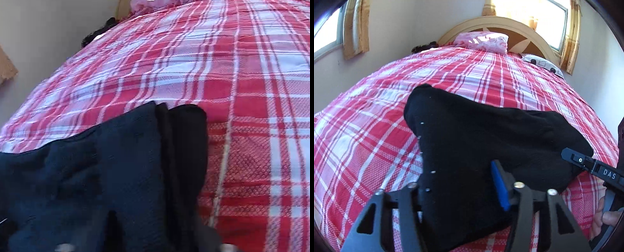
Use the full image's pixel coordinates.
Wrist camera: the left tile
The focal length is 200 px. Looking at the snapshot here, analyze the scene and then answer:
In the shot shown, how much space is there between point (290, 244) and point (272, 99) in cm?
13.8

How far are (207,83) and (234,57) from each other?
0.260ft

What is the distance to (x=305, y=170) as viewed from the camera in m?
0.098

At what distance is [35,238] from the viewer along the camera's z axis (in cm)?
12.2

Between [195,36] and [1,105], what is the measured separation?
4.727 feet

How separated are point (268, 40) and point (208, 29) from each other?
0.538ft

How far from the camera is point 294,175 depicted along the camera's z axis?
10.0 centimetres

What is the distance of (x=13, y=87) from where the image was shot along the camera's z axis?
1.226m

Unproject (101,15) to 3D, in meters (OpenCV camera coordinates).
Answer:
(-0.487, -1.101, 1.653)

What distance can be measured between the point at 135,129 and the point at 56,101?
33.1cm

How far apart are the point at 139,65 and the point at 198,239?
0.988 ft

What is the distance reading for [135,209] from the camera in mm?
103

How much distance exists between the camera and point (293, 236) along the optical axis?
2.80 inches

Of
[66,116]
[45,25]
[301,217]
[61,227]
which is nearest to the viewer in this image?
[301,217]

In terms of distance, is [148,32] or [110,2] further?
[110,2]

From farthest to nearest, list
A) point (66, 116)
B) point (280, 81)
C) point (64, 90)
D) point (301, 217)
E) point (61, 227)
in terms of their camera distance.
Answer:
point (64, 90) → point (66, 116) → point (280, 81) → point (61, 227) → point (301, 217)

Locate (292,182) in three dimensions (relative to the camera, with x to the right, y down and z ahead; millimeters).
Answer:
(87, 31, 97)

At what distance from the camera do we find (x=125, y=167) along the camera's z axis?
0.126 meters

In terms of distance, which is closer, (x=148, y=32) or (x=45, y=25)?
(x=148, y=32)

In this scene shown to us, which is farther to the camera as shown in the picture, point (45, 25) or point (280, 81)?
point (45, 25)

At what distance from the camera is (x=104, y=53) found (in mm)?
529

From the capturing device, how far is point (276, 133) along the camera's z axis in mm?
134

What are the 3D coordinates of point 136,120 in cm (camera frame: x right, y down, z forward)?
(-1.4, -0.4, 14.7)
